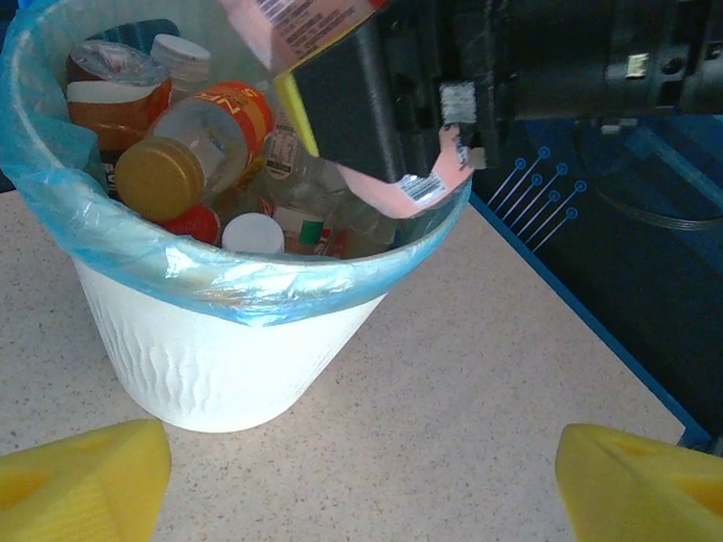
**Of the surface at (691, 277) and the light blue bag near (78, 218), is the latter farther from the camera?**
no

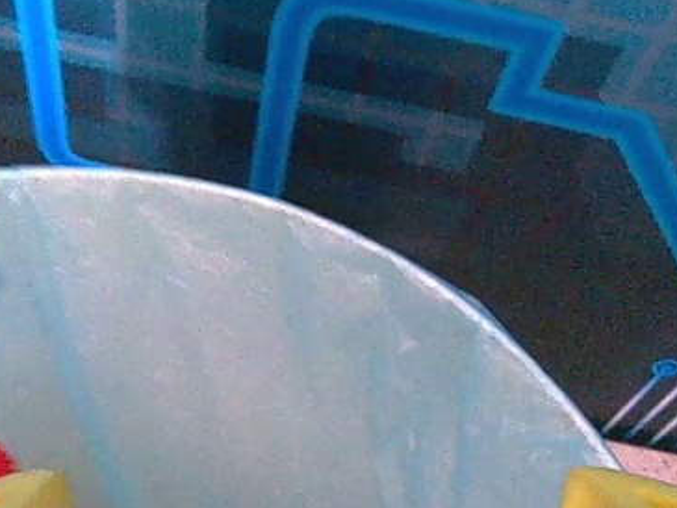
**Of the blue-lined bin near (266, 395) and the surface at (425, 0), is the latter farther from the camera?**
yes

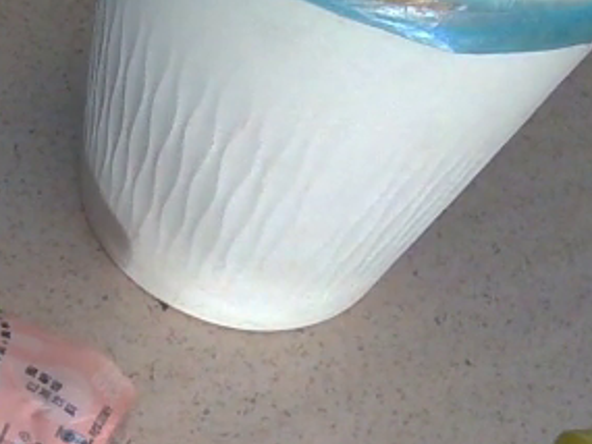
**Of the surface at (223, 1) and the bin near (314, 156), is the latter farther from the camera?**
yes

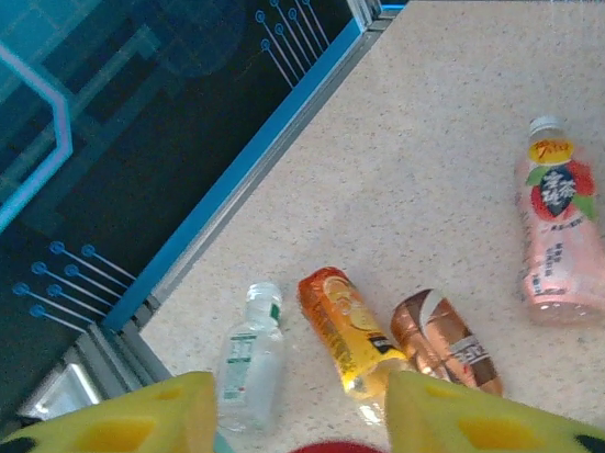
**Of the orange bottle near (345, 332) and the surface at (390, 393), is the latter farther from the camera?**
no

